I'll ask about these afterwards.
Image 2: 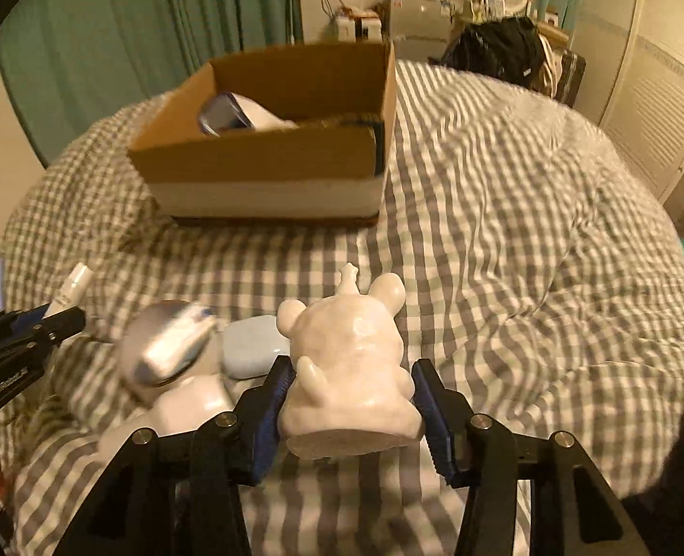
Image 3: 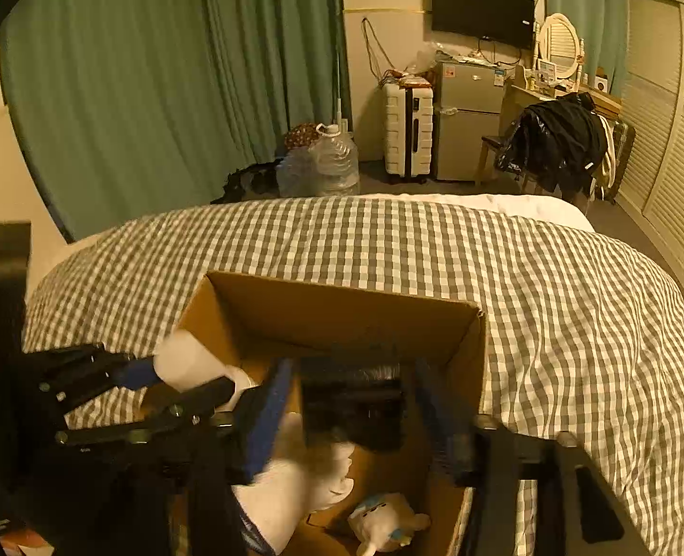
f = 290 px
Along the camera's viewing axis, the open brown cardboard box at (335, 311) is 22.1 cm out.
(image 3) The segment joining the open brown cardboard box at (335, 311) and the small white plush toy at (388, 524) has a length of 16.0 cm.
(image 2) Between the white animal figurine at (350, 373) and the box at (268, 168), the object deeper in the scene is the box.
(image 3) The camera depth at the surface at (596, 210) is 147.0 cm.
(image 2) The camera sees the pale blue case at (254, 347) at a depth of 18.3 cm.
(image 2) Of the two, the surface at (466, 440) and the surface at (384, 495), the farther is the surface at (384, 495).
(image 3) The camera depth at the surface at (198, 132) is 148.9 cm.
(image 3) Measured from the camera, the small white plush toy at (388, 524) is 13.9 cm away.
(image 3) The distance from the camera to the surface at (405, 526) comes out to 13.6 cm.
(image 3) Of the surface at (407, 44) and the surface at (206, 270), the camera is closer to the surface at (206, 270).
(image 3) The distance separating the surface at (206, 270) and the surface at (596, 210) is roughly 231.7 cm.
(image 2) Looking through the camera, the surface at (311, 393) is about 7.9 cm away.
